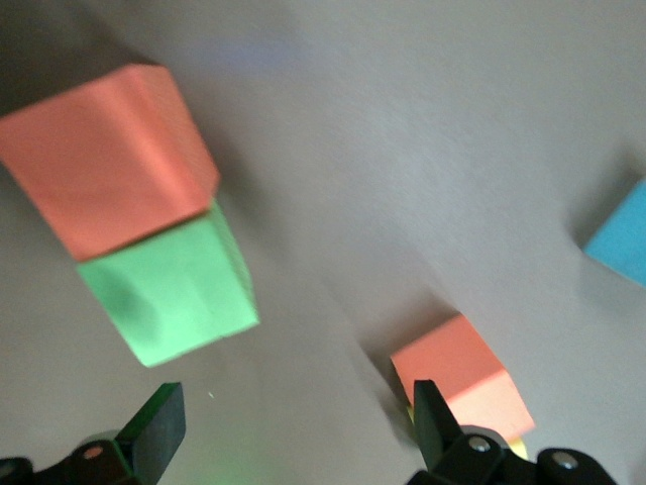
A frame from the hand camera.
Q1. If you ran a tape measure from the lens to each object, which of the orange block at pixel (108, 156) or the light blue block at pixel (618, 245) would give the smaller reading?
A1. the orange block

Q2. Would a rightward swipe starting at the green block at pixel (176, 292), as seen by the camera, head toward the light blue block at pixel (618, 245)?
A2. yes

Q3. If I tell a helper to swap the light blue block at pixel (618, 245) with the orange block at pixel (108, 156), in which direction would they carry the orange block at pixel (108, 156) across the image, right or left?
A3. right

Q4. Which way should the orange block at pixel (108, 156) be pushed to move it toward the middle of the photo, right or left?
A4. right

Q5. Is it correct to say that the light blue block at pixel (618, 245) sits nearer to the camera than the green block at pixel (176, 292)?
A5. no

